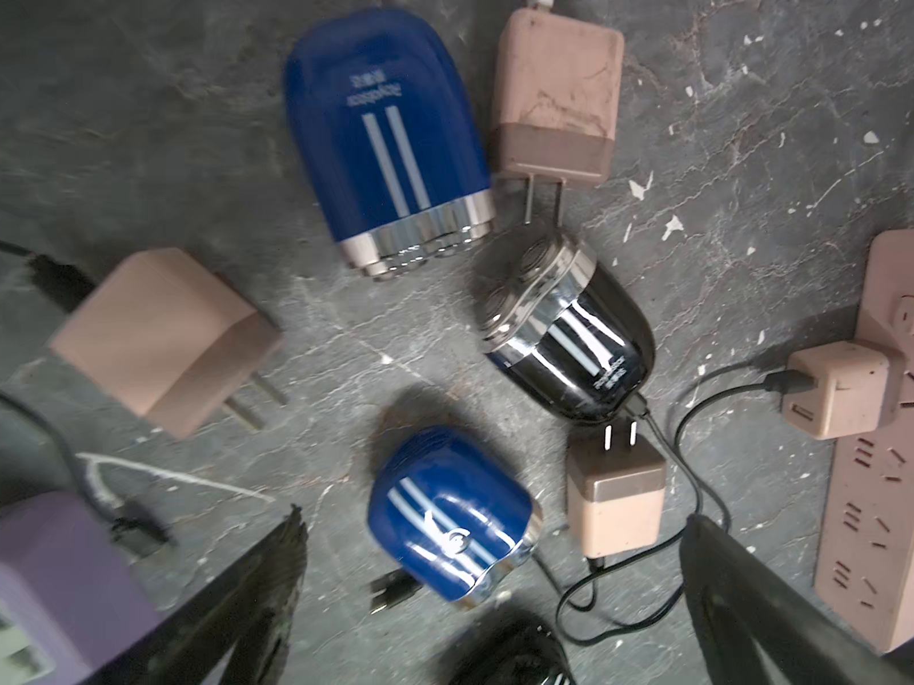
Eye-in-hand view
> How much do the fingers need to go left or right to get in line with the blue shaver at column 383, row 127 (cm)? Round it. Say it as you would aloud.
left: three centimetres
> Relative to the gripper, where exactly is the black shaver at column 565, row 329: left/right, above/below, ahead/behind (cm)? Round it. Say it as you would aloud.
right: three centimetres / up: three centimetres / forward: six centimetres
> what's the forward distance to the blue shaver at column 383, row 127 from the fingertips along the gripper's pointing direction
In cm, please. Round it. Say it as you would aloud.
six centimetres
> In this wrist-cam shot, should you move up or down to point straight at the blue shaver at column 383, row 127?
up
